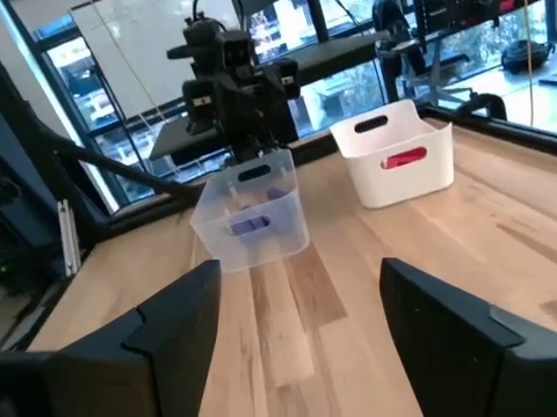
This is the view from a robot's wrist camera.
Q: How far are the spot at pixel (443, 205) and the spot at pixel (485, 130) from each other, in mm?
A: 226 mm
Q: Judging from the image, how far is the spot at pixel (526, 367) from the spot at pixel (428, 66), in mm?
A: 3499 mm
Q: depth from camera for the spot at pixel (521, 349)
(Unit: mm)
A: 59 mm
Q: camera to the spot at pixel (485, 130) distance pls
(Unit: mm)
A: 604 mm
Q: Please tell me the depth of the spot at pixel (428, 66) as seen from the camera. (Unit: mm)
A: 3118 mm
